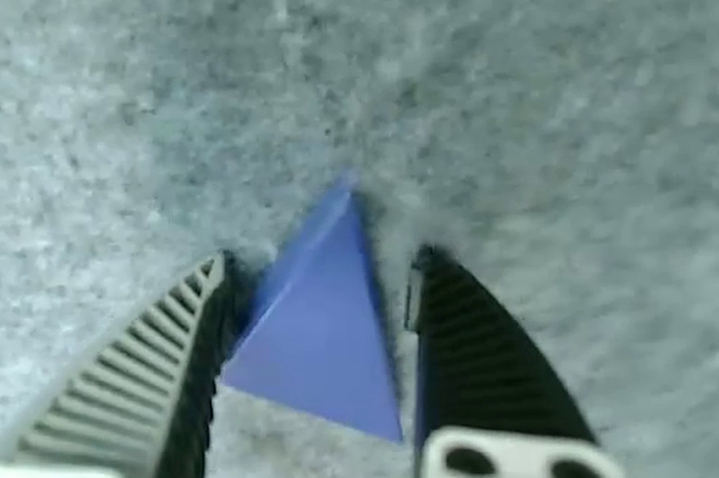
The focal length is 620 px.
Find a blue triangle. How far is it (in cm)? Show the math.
Pixel: (310, 352)
Endpoints: (242, 335), (376, 309)
Span in pixels = √((376 - 242)² + (335 - 309)²) = 136 px
Physical span ≈ 2.7 cm
Depth = focal length × physical span / span in pixels = 620 × 2.7 / 136 = 12.3 cm
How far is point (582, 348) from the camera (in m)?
0.138
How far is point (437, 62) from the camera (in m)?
0.103
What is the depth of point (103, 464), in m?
0.077
